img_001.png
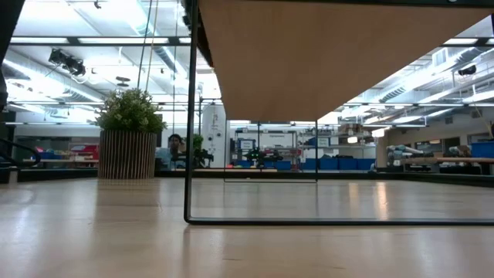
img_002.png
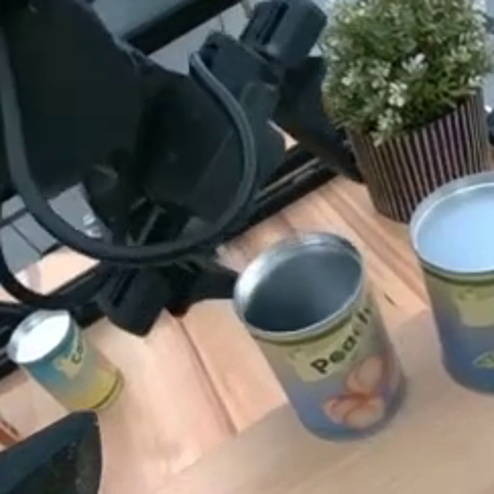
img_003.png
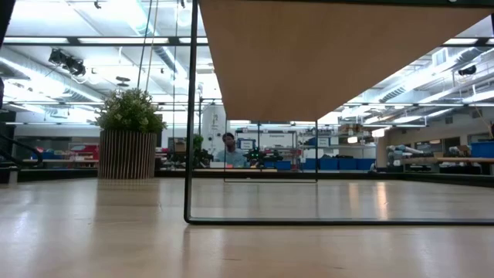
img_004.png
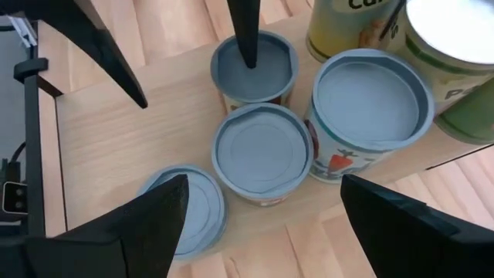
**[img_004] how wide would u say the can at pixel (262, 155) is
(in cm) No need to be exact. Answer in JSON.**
{"estimate_cm": 6}

